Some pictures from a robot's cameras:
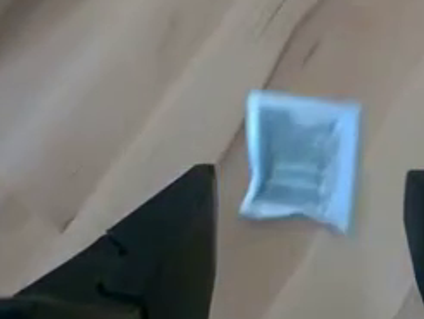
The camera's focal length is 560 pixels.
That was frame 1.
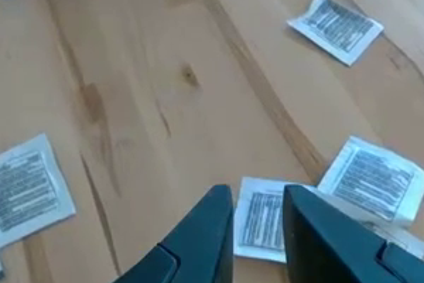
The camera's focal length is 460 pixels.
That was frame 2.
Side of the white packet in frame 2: right.
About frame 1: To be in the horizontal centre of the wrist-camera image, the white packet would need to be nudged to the left.
